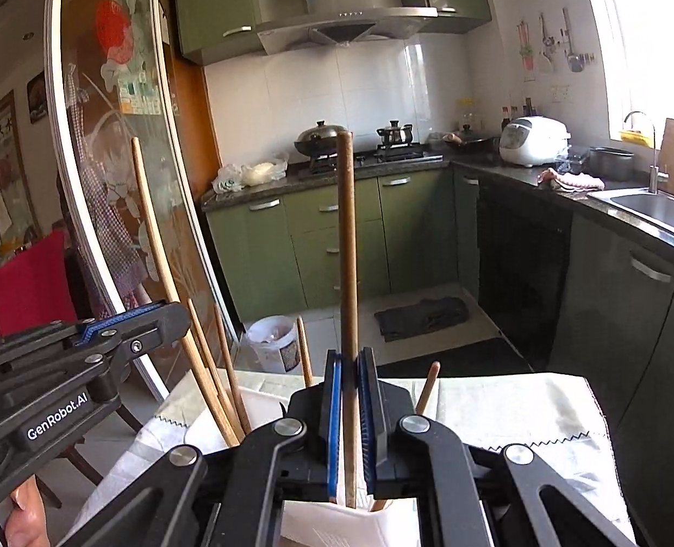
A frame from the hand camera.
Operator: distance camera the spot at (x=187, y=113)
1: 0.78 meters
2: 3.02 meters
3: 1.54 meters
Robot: 3
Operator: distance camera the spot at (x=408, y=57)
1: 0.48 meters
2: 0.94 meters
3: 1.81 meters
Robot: 3
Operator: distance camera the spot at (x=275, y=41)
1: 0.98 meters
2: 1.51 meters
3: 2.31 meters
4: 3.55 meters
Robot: 2
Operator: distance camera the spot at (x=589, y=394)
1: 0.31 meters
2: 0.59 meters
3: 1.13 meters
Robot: 1
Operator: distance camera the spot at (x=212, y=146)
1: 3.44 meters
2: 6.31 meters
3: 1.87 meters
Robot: 3
